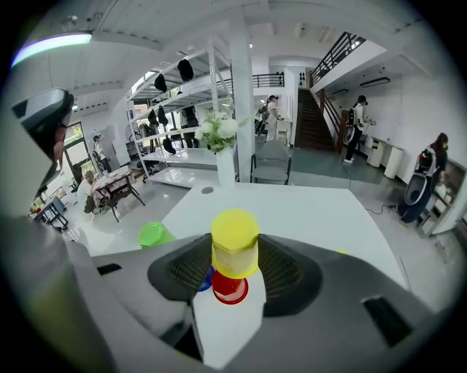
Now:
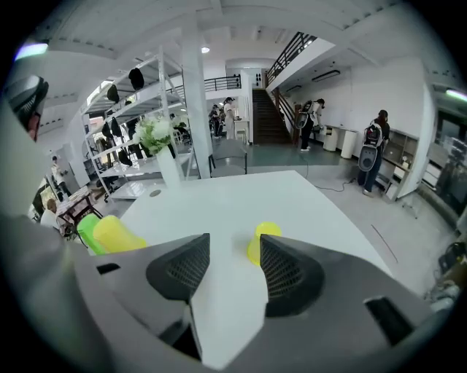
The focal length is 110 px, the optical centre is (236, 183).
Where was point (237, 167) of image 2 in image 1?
[279, 170]
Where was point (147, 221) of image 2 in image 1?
[202, 222]
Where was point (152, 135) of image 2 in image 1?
[218, 133]
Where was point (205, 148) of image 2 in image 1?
[248, 147]
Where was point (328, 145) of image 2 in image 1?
[372, 159]
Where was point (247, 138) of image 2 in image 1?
[288, 140]
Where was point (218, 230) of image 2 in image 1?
hidden
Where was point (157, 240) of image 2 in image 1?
hidden
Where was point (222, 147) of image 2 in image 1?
[265, 147]
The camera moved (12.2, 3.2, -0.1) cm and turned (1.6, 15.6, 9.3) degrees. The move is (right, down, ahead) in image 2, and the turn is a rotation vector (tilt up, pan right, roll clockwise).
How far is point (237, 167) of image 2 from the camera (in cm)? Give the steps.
In image 1: (279, 170)
Lens distortion: small
Without the rotation = (279, 170) rotated by (-1.6, -15.6, -9.3) degrees = (245, 170)
Shift in x = 245 − 237 = 8 px, too small to triangulate
Depth ≈ 151.1 cm
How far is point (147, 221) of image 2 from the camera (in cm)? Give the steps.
In image 1: (202, 222)
Lens distortion: too large to triangulate
Depth ≈ 30.1 cm
